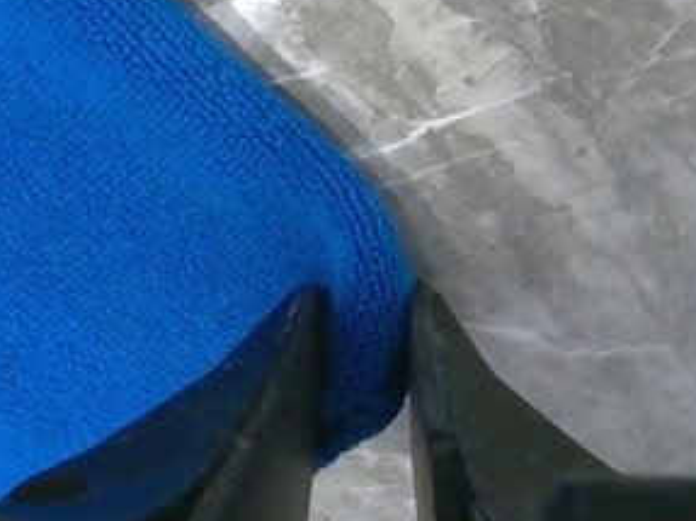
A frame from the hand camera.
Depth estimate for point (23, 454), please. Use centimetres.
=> 18
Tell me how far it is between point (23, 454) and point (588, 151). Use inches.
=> 5
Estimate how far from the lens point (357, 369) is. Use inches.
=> 6
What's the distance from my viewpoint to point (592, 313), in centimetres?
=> 15
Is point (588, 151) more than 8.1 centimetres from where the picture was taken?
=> yes
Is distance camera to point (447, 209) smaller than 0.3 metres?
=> yes
